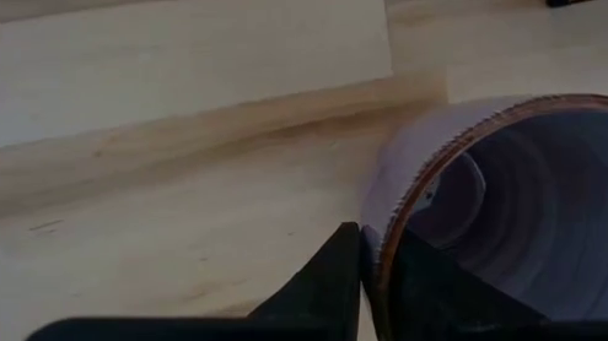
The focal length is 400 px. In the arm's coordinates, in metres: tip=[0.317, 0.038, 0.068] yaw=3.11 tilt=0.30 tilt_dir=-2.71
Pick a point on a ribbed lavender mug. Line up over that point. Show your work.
Ribbed lavender mug: pixel (558, 188)
Going straight down, the gripper lands at: (314, 179)
Error right in the image ≈ 0.069 m
Error up in the image ≈ 0.008 m (as if seen from straight overhead; perspective puts the point's pixel below the landing spot)
Image right, in the arm's axes = (cos(yaw), sin(yaw)) = (cos(3.11), sin(3.11)) = (-1.000, 0.032)
Image up, in the arm's axes = (-sin(yaw), cos(yaw)) = (-0.032, -1.000)
Move = error right × image right + error up × image up = 0.069 × (-1.000, 0.032) + 0.008 × (-0.032, -1.000) = (-0.069, -0.006) m
Target = tip + move = (0.317, 0.038) + (-0.069, -0.006) = (0.248, 0.032) m
Distance to move = √((-0.069)² + (-0.006)²) = 0.069 m
Lined up before the move (within 0.02 m)? 0.069 ≥ 0.02, so no
